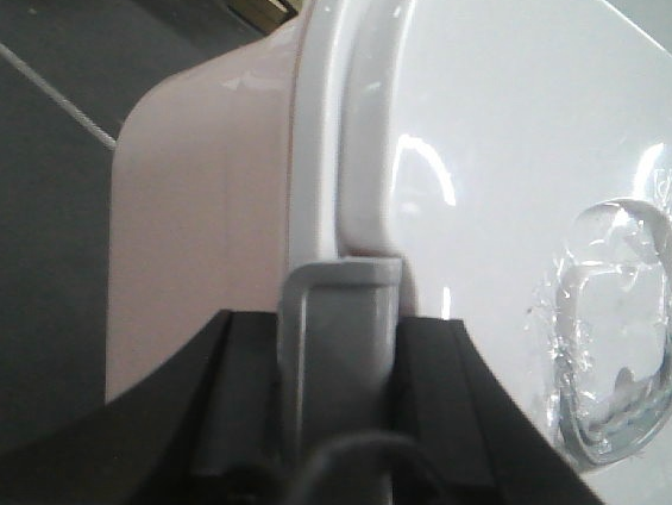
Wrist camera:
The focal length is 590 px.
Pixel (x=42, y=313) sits 23.8 in from the camera.
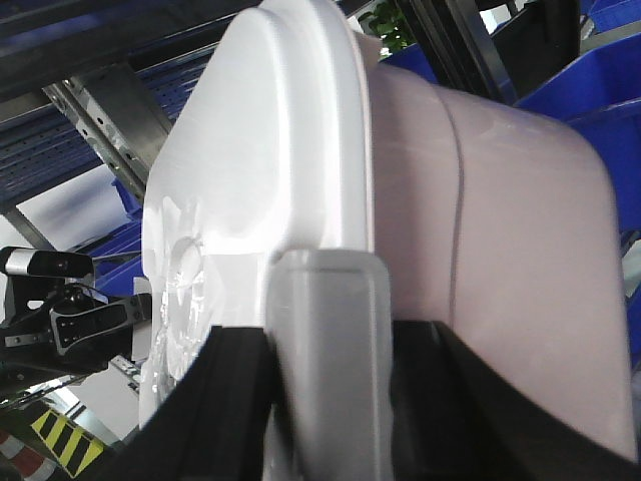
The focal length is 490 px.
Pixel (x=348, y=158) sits 4.6 in from the camera.
